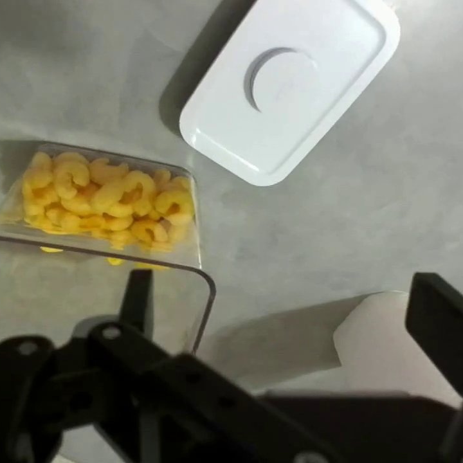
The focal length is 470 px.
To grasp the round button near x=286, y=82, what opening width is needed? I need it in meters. 0.052 meters
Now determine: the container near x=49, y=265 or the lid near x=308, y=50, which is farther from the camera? the container
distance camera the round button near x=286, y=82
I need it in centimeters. 35.7 centimeters
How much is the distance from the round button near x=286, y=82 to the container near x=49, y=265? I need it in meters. 0.292 meters
